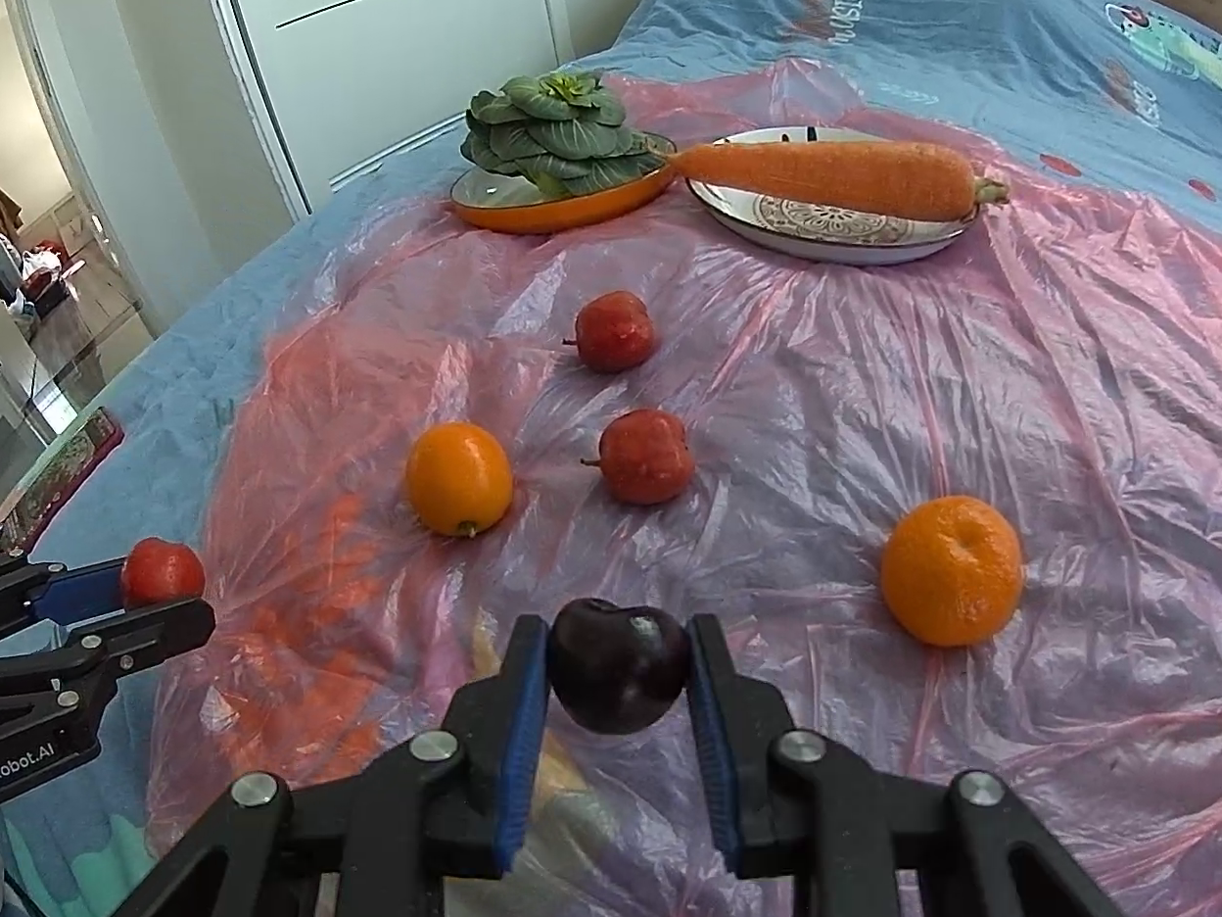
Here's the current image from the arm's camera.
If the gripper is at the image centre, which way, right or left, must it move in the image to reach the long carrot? Right.
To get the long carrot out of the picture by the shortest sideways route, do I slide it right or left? Right.
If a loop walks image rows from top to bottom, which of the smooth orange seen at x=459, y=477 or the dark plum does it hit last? The dark plum.
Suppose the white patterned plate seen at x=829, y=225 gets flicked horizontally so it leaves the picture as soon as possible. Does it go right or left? Right.
